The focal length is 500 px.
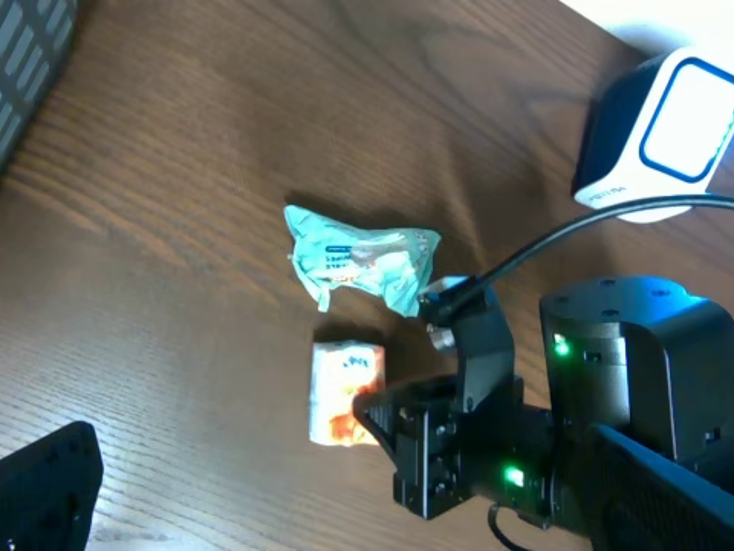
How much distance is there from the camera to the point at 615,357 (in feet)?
0.664

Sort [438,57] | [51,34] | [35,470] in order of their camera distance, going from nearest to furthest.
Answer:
1. [35,470]
2. [51,34]
3. [438,57]

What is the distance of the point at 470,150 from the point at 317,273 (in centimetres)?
18.4

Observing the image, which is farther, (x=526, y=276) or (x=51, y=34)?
(x=526, y=276)

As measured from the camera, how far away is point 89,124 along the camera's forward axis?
33.3 centimetres

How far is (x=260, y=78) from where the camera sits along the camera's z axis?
1.226 ft

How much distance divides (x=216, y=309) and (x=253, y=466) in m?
0.120

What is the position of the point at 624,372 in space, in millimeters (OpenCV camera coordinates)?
(101, 38, 202)

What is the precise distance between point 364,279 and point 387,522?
7.90 inches

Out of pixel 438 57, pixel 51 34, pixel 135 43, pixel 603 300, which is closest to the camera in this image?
pixel 603 300

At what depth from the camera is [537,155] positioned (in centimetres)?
45.3

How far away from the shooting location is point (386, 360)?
0.401 m

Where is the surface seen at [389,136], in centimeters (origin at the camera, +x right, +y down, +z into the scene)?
(1.7, -11.3, 40.7)

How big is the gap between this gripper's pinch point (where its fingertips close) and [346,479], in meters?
0.319

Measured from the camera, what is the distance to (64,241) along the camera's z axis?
326 millimetres

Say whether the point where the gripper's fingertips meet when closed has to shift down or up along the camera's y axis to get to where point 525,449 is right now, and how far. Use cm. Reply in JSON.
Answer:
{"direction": "down", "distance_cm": 5.4}

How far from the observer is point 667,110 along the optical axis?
15.57 inches

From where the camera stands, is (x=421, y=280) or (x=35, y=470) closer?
(x=35, y=470)

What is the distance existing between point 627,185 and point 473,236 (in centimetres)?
12.8

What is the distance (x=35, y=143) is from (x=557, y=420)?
361 mm

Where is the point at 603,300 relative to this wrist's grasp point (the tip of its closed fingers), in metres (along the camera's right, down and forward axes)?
(0.110, -0.023, 0.127)

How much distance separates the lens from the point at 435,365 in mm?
415

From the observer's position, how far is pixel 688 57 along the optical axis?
391 mm

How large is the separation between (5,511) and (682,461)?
0.710 ft

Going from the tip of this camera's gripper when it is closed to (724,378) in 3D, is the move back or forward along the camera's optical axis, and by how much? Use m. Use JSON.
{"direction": "forward", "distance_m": 0.105}

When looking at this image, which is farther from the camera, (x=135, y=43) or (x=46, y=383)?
(x=135, y=43)

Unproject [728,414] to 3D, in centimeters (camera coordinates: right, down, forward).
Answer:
(14.1, 5.4, 20.3)
